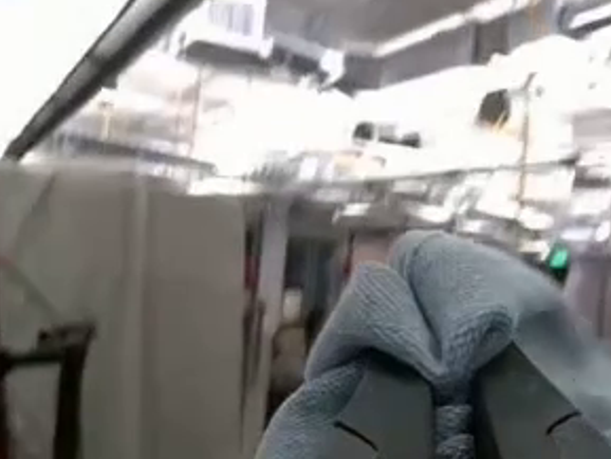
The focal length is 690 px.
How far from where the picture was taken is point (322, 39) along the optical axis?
13.504ft

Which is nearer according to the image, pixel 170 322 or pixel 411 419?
pixel 411 419

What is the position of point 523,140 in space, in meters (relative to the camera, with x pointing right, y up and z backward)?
(1.507, 0.611, -4.673)

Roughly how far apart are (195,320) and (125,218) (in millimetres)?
430

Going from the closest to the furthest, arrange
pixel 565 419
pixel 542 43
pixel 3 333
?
1. pixel 565 419
2. pixel 3 333
3. pixel 542 43

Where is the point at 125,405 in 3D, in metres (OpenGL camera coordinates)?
(-0.588, -0.579, -2.268)

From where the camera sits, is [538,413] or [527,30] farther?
[527,30]

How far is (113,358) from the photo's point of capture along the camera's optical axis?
7.414ft

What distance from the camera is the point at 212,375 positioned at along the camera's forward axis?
8.093ft

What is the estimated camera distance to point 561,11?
10.771 feet

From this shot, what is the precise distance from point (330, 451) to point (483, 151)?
497.9 centimetres

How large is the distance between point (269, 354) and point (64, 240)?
4.30m

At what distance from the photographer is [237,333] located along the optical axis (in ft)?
8.27

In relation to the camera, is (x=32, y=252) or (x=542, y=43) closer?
(x=32, y=252)

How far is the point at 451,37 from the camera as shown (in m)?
3.90

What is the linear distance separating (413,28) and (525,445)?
4.16m

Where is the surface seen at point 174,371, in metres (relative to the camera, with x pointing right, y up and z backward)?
(-0.452, -0.494, -2.397)

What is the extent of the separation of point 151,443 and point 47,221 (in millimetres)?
823

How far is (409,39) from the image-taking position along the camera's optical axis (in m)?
4.15

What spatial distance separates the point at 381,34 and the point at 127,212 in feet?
7.88

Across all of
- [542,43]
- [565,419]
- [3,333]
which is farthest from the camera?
[542,43]

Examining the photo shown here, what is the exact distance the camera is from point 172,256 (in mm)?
2389

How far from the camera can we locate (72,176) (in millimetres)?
2233
